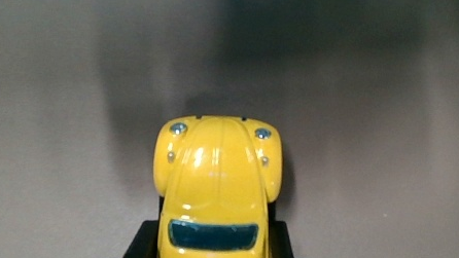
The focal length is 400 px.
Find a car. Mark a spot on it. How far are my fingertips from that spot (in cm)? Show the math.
Where the fingertips would meet: at (216, 244), depth ≈ 16.4 cm
Car: at (217, 164), depth ≈ 14.5 cm
Forward = object depth - fingertip depth = 14.5 - 16.4 = -1.9 cm
Right of the fingertips ≈ 0.2 cm
Down from the fingertips ≈ -3.6 cm
Straight-line distance = sqrt(forward^2 + right^2 + down^2) = sqrt((-1.9)^2 + 0.2^2 + (-3.6)^2) = 4.1 cm
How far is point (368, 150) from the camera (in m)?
0.171
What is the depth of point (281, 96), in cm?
17.0
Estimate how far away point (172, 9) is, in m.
0.169
